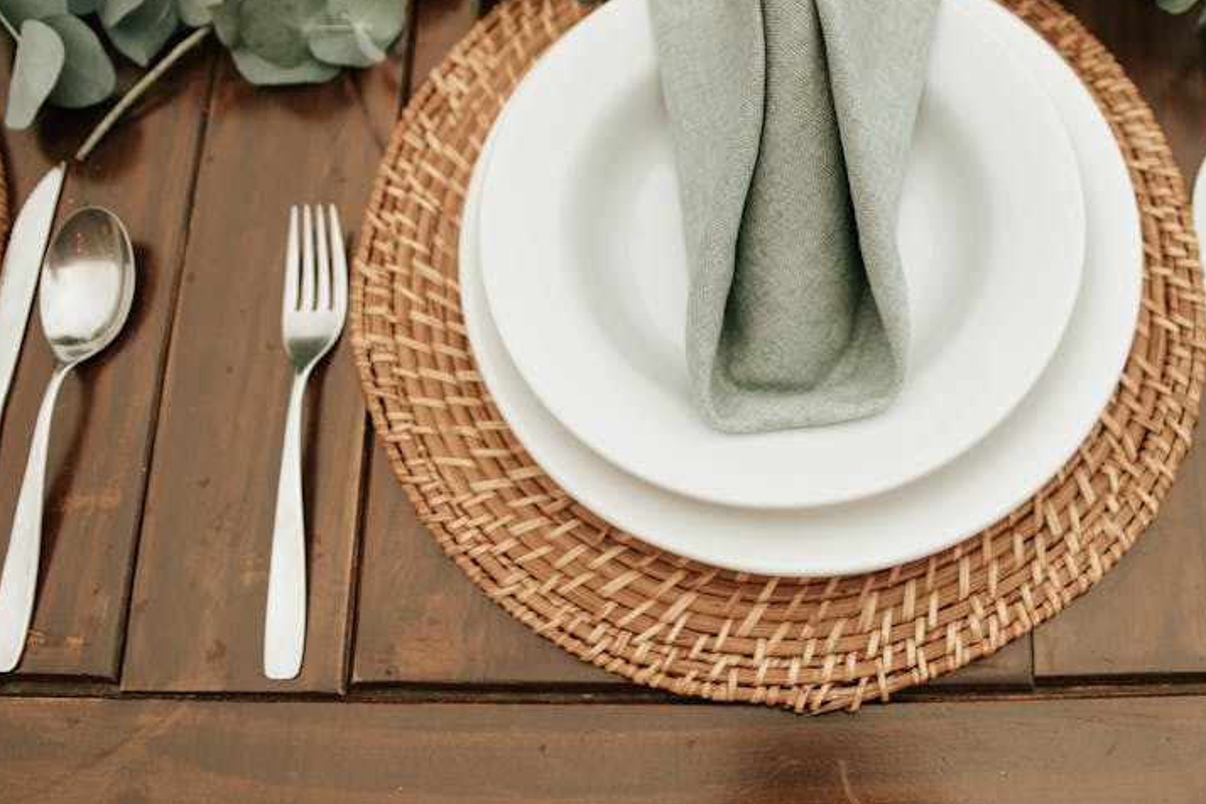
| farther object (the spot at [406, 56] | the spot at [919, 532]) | The spot at [406, 56] |
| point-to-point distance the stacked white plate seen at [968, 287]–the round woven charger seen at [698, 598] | 16.2 cm |
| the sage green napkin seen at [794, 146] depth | 57.8 cm |
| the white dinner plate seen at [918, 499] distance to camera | 61.4 cm |
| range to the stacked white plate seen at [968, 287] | 63.0 cm |
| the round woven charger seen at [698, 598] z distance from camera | 63.7 cm |
